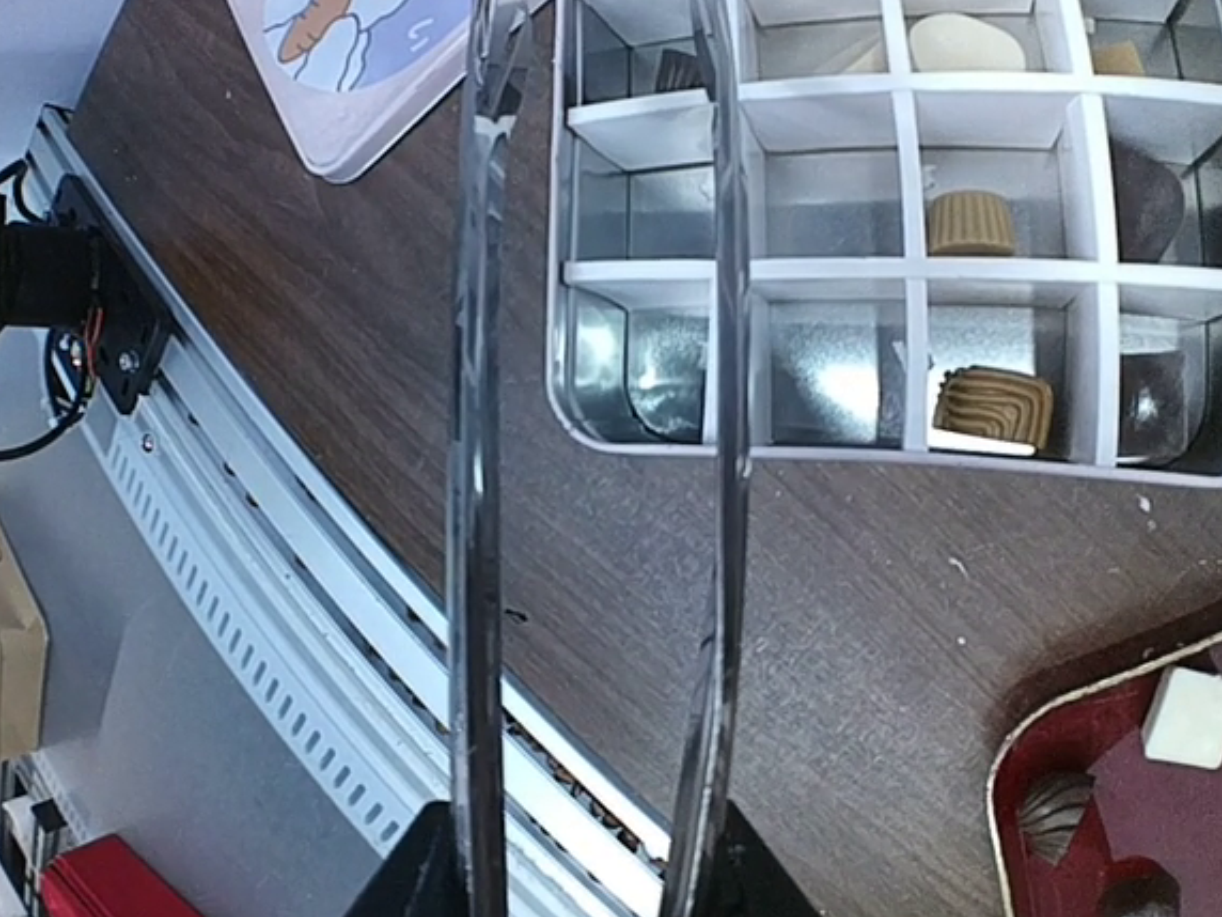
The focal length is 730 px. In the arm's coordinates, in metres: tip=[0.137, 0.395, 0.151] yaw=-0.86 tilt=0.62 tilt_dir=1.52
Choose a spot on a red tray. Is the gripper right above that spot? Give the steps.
Red tray: pixel (1135, 813)
Spot straight below the gripper: (785, 615)
Error right in the picture ≈ 0.123 m
Error up in the picture ≈ -0.065 m
Picture right, in the arm's axes = (cos(yaw), sin(yaw)) = (cos(-0.86), sin(-0.86)) = (0.652, -0.758)
Picture up, in the arm's axes = (-sin(yaw), cos(yaw)) = (0.758, 0.652)
Move = error right × picture right + error up × picture up = 0.123 × (0.652, -0.758) + (-0.065) × (0.758, 0.652) = (0.031, -0.136) m
Target = tip + move = (0.137, 0.395) + (0.031, -0.136) = (0.168, 0.259) m
Length of the move = √(0.031² + (-0.136)²) = 0.139 m
Lined up (within 0.02 m)? 0.139 ≥ 0.02, so no
